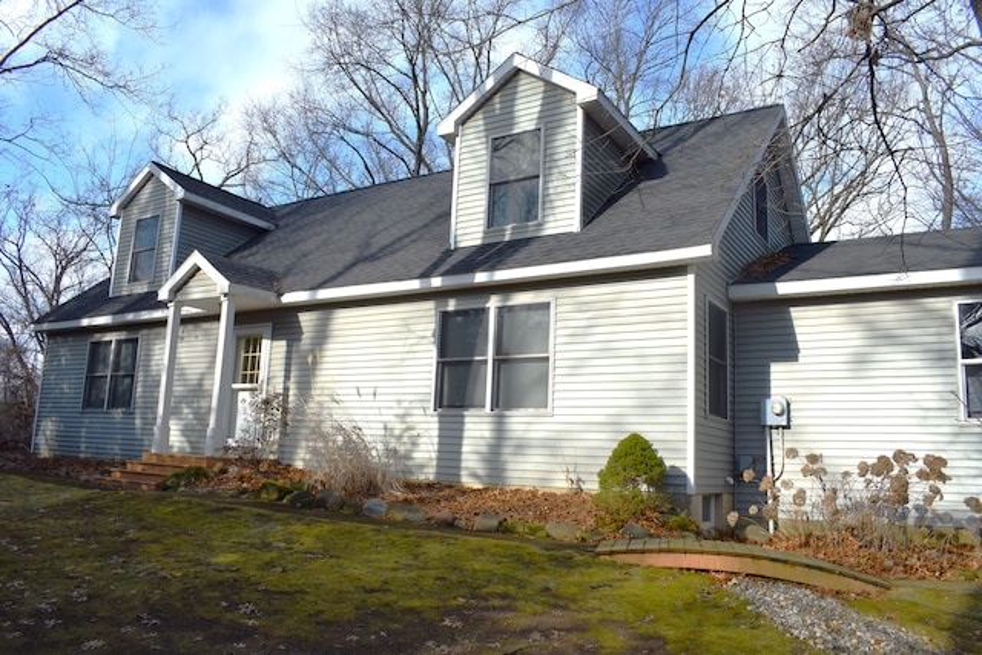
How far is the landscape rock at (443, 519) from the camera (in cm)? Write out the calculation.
Opposite edges: (427, 518), (455, 519)
Actual size ~ 30.3 cm
Size in the image = sqrt((455 - 427)**2 + (519 - 518)**2) = 28 px
Focal length ~ 760 px
Distance from the camera = focal length * actual size / size in the image = 760 * 30.3 / 28 = 822.4 cm
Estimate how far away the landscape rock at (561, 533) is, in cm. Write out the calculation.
Opposite edges: (544, 528), (582, 533)
Actual size ~ 37.8 cm
Size in the image = sqrt((582 - 544)**2 + (533 - 528)**2) = 38 px
Distance from the camera = focal length * actual size / size in the image = 760 * 37.8 / 38 = 756.0 cm
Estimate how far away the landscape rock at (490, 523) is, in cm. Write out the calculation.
Opposite edges: (473, 521), (502, 523)
Actual size ~ 30.2 cm
Size in the image = sqrt((502 - 473)**2 + (523 - 521)**2) = 29 px
Distance from the camera = focal length * actual size / size in the image = 760 * 30.2 / 29 = 791.4 cm
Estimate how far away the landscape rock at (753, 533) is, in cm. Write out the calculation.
Opposite edges: (736, 529), (771, 535)
Actual size ~ 41.4 cm
Size in the image = sqrt((771 - 736)**2 + (535 - 529)**2) = 36 px
Distance from the camera = focal length * actual size / size in the image = 760 * 41.4 / 36 = 874.0 cm
